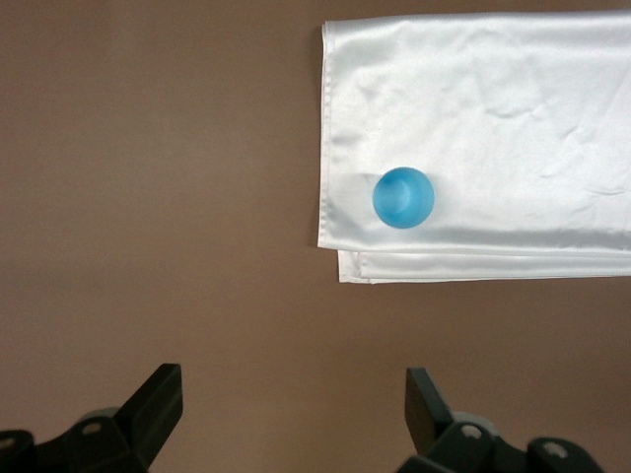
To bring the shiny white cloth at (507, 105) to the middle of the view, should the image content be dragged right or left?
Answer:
Left
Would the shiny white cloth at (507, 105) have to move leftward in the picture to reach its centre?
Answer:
Yes
